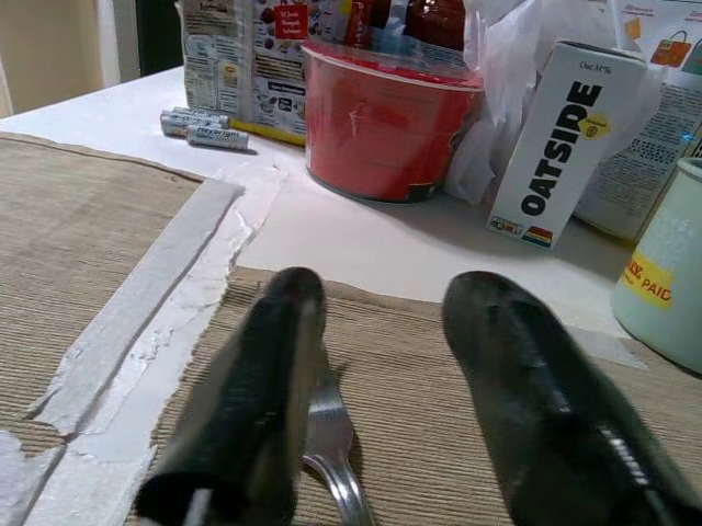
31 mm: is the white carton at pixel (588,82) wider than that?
yes

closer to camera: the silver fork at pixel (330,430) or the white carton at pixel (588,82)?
The nearer one is the silver fork.

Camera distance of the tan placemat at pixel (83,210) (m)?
I'd say 0.223 m.

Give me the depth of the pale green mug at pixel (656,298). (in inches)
That's 8.2 in.

